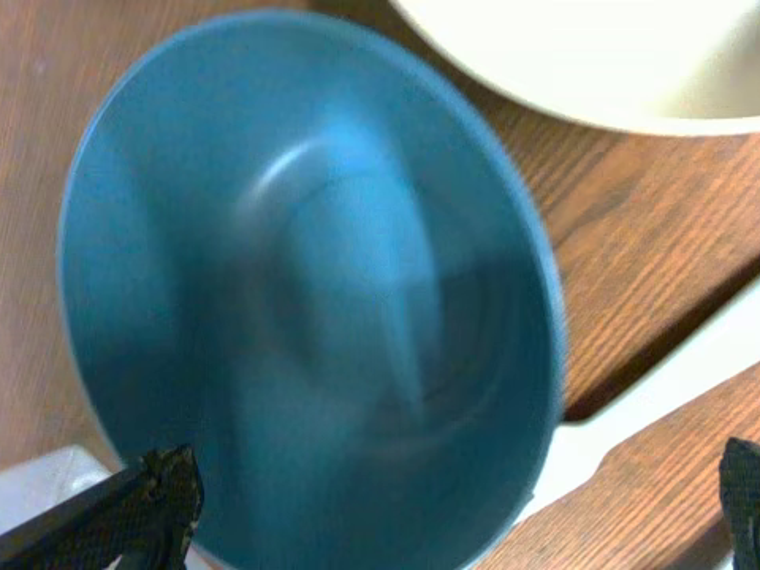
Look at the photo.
How far is the blue bowl at (309, 276) beyond where the jaws currently end, along the gripper axis?
a. 5 cm
b. 8 cm
c. 4 cm
d. 12 cm
Answer:
d.
How far to the left or right of where the gripper is pointing is the blue bowl at (309, 276)?
a. left by 6 cm
b. right by 6 cm
Answer:
a.
